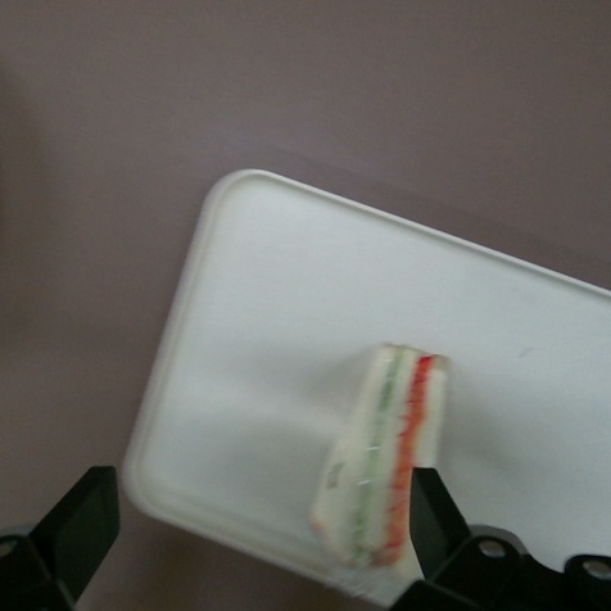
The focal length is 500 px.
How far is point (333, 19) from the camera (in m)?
0.327
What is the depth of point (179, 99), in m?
0.344
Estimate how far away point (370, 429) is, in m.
0.322
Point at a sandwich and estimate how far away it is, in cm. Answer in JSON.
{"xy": [385, 469], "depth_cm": 31.4}
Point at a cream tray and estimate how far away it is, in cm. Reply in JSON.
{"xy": [277, 385], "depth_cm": 35.9}
